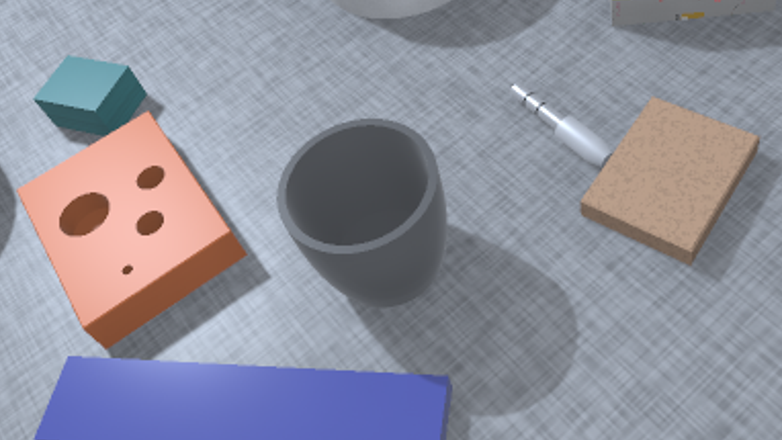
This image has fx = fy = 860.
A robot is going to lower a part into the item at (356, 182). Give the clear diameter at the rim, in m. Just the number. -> 0.048
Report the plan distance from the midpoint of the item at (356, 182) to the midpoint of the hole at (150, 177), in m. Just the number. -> 0.101
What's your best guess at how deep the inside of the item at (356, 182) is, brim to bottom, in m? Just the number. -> 0.045
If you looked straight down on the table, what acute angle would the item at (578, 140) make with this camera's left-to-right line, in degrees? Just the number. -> 54
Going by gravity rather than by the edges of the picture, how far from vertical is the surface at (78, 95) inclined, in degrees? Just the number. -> 89
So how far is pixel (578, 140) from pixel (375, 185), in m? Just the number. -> 0.079
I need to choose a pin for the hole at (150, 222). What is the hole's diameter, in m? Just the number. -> 0.011
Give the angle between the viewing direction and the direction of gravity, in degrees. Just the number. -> 36
